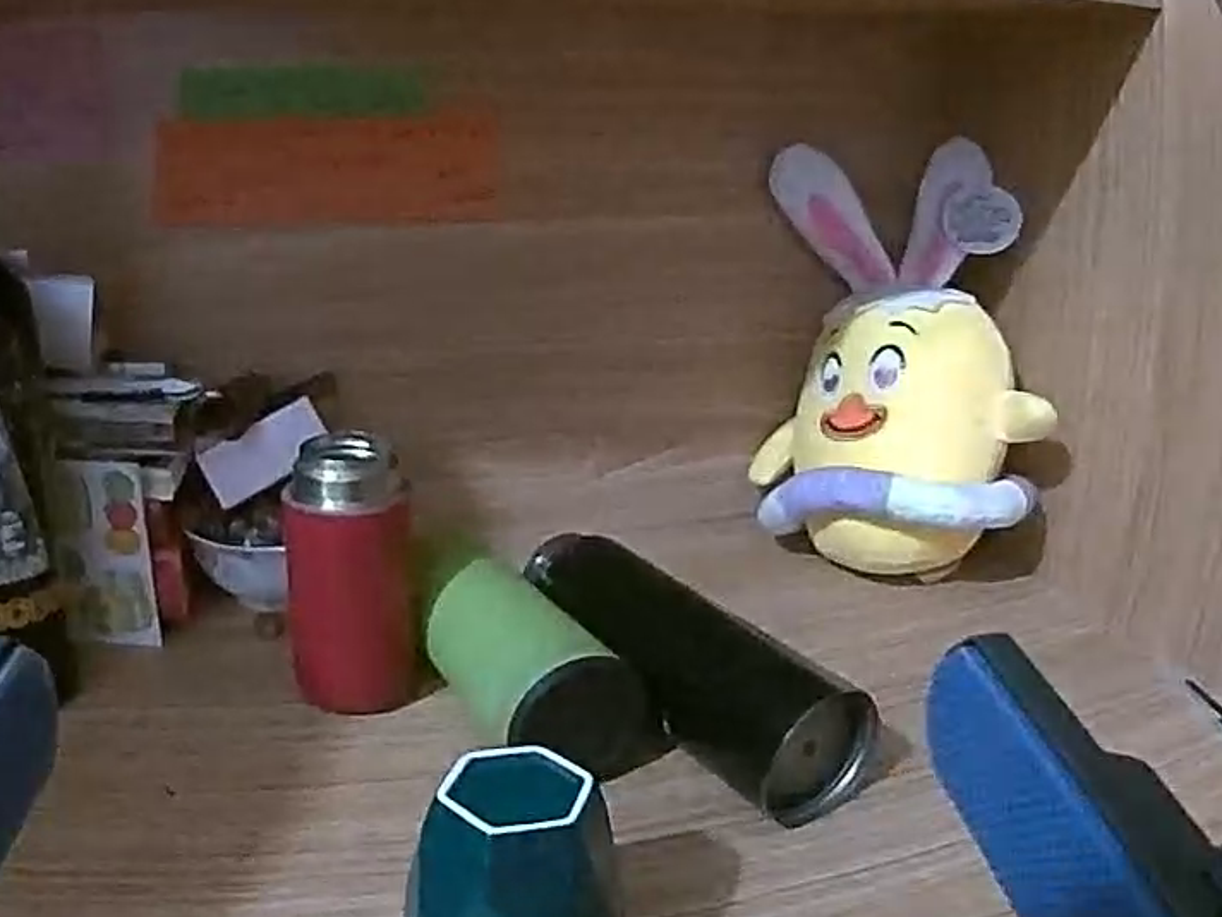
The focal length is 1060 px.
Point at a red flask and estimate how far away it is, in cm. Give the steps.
Position in the image: (345, 576)
Edge pixels: (287, 578), (417, 569)
Size in pixels = √((417 − 287)² + (578 − 569)²) = 130 px
Real size ≈ 6.0 cm
Distance = focal length × real size ÷ size in pixels = 1060 × 6.0 ÷ 130 = 48.9 cm
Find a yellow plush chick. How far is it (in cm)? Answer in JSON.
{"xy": [907, 437], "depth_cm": 56.7}
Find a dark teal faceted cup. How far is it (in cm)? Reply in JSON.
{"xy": [517, 910], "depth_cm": 26.2}
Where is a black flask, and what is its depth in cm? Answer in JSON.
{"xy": [707, 677], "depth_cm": 41.3}
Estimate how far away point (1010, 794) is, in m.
0.087
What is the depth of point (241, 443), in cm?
56.0
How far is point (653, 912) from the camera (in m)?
0.340
